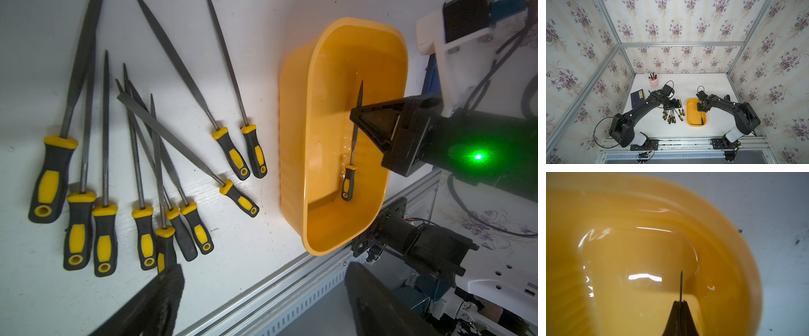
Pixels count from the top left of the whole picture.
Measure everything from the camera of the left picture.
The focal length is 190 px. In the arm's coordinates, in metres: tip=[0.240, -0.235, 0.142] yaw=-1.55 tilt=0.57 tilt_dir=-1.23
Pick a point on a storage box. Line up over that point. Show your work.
Storage box: pixel (291, 130)
Going straight down, the gripper lands at: (201, 181)
Gap right in the picture ≈ 0.094 m
Gap up in the picture ≈ 0.049 m
Picture right, in the arm's axes = (cos(yaw), sin(yaw)) = (cos(-1.55), sin(-1.55)) = (0.021, -1.000)
Picture up, in the arm's axes = (-sin(yaw), cos(yaw)) = (1.000, 0.021)
Move = gap right × picture right + gap up × picture up = 0.094 × (0.021, -1.000) + 0.049 × (1.000, 0.021) = (0.051, -0.093) m
Target = tip + move = (0.240, -0.235) + (0.051, -0.093) = (0.291, -0.328) m
Distance to move = √(0.051² + (-0.093)²) = 0.106 m
Already lined up (within 0.02 m)? 0.106 ≥ 0.02, so no
